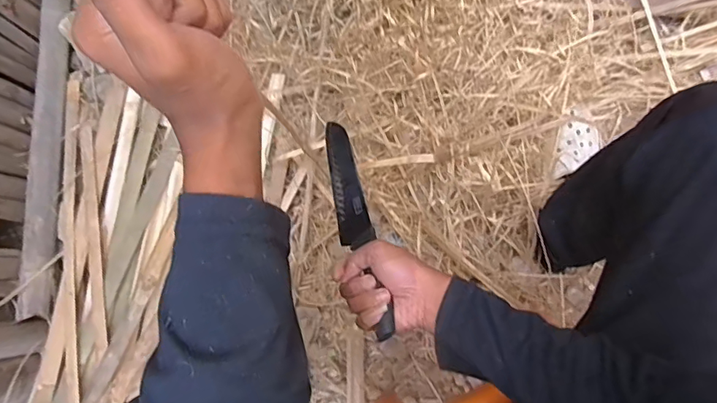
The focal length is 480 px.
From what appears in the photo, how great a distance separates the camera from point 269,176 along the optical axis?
0.774 metres

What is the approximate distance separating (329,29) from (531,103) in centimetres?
31.9

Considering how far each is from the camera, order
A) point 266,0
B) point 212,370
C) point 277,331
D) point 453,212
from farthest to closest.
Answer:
point 266,0 > point 453,212 > point 277,331 > point 212,370

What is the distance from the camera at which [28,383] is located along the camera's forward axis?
0.708m

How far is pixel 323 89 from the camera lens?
2.556 ft

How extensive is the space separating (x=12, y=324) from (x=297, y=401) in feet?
2.041

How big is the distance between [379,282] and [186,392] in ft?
0.865

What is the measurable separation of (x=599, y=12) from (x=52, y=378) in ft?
3.210

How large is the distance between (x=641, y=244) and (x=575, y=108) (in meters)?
0.382

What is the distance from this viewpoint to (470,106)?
719 mm

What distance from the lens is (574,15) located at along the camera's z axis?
28.07 inches

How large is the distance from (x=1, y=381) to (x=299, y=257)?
17.24 inches

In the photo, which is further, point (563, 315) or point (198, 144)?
point (563, 315)

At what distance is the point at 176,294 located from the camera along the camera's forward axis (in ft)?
0.829

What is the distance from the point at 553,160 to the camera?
73.2 centimetres

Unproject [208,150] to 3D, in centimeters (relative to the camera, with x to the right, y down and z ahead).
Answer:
(-7.8, -2.6, 25.0)

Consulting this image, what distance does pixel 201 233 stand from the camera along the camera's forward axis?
24.9 cm

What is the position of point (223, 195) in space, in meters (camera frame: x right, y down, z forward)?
(-0.070, -0.003, 0.252)

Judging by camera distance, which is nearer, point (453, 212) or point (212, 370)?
point (212, 370)

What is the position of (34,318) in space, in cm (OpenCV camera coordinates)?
(-48.3, 17.4, 71.9)

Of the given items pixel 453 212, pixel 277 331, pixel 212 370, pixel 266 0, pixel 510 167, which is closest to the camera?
pixel 212 370

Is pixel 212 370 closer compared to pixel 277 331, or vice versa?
pixel 212 370

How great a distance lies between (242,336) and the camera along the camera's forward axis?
24.5 centimetres
